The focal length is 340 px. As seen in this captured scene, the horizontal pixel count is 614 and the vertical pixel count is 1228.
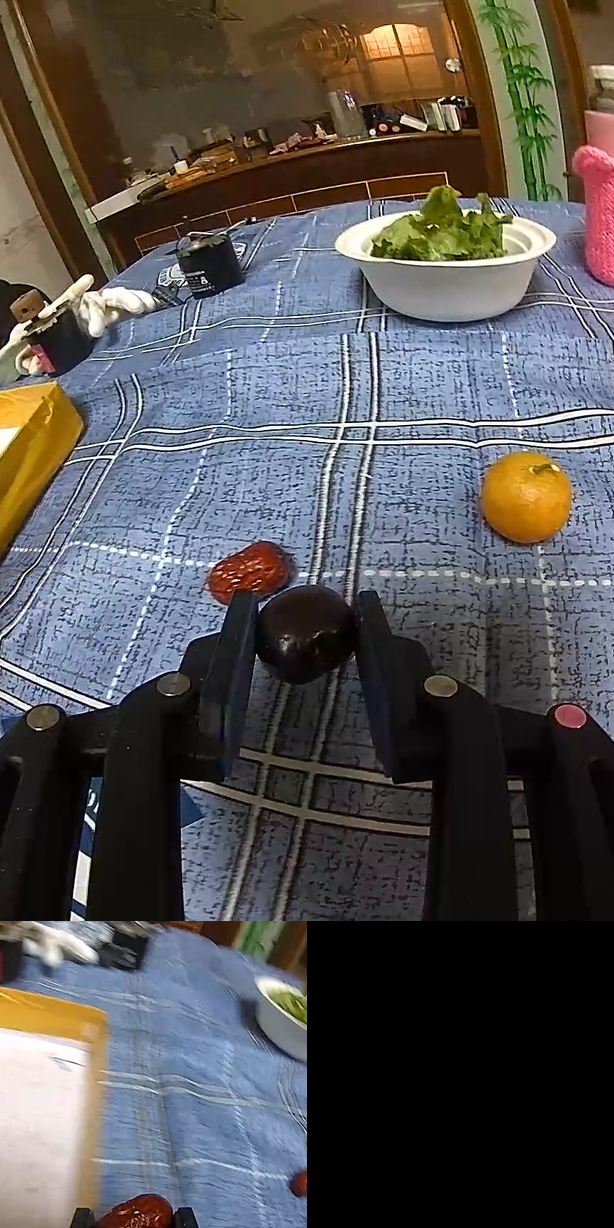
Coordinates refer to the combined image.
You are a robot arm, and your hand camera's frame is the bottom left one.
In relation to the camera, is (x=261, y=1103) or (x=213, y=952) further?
(x=213, y=952)

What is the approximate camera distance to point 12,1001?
24.7cm

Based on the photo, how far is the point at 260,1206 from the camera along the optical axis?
8.36 inches

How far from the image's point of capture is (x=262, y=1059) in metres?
0.33

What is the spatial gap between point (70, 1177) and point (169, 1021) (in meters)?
0.21

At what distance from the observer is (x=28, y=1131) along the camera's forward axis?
0.20 meters

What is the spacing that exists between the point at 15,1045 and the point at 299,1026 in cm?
29.3

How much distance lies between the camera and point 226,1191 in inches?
8.33

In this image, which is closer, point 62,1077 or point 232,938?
point 62,1077

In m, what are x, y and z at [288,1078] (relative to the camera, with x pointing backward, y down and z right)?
(-0.345, 0.001, 0.144)

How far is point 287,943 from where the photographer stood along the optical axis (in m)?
1.25

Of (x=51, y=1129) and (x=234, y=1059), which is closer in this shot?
(x=51, y=1129)

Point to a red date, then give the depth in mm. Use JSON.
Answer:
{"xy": [134, 1225], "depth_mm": 110}

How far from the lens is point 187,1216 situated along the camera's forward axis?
0.11 meters

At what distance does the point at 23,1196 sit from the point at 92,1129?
5.4 centimetres

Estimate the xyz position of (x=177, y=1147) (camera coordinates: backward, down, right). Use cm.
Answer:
(-22.7, 4.9, 1.6)

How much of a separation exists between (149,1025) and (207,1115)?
11.8 cm

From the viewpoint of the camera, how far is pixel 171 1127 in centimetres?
24.0
